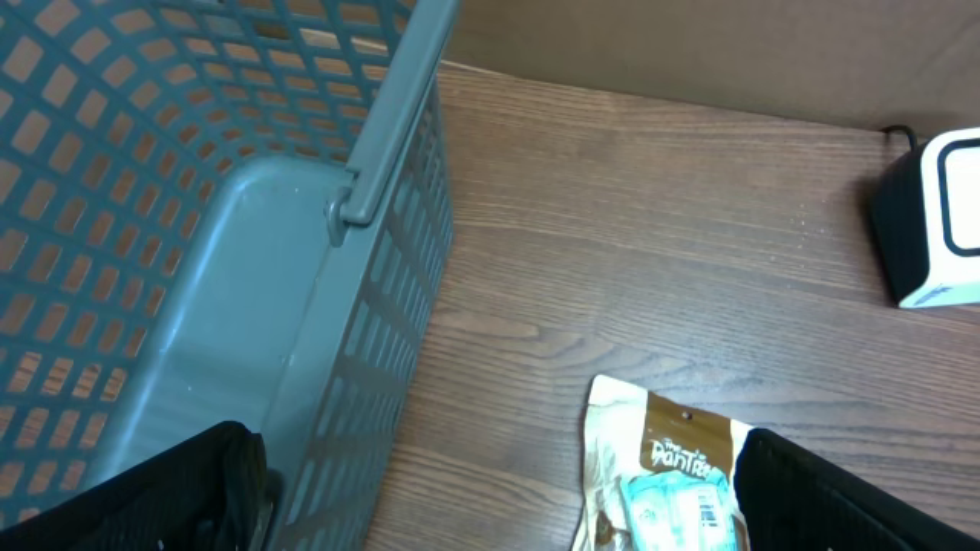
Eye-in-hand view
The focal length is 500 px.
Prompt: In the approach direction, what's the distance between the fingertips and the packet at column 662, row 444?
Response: That'd be 20.6 cm.

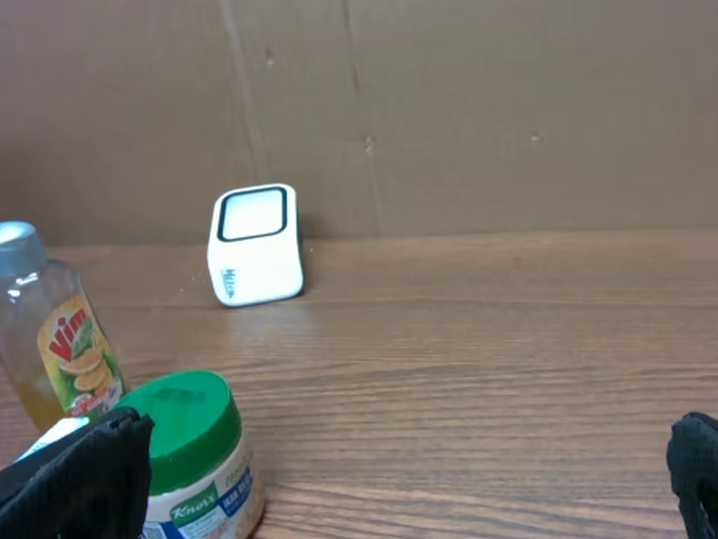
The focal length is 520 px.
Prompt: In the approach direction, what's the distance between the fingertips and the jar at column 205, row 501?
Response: That'd be 11.0 cm.

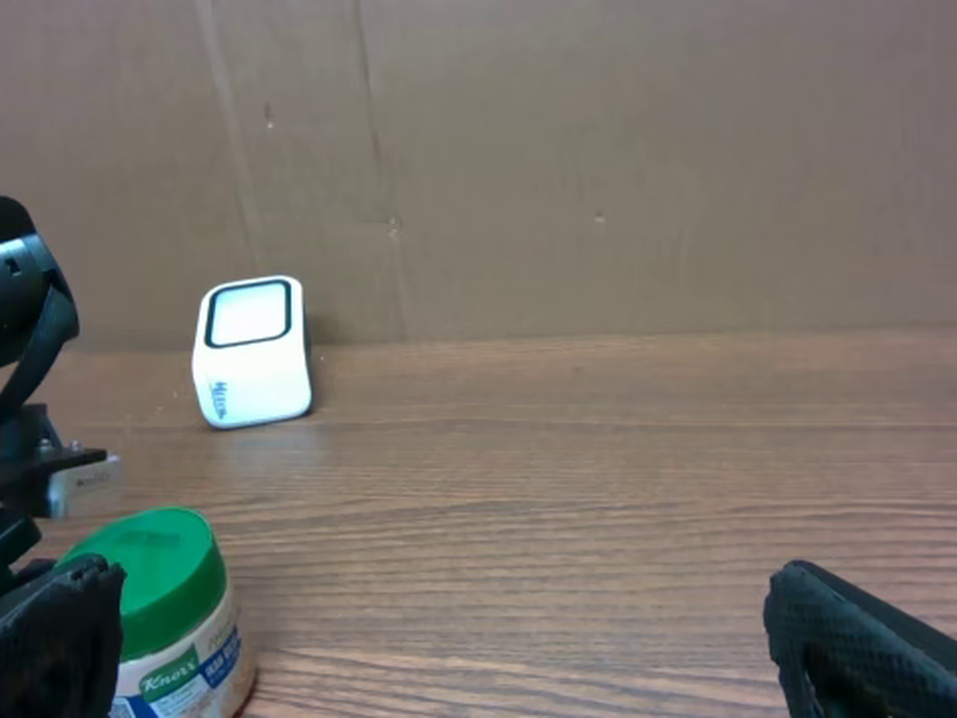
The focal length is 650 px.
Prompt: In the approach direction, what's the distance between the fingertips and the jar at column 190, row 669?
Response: That'd be 11.0 cm.

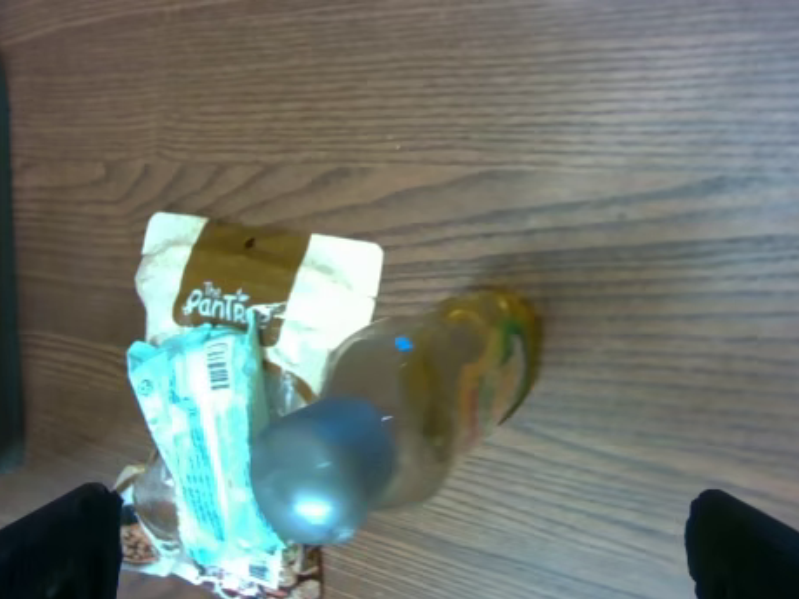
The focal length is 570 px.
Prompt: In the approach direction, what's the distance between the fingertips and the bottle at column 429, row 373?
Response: That'd be 7.1 cm.

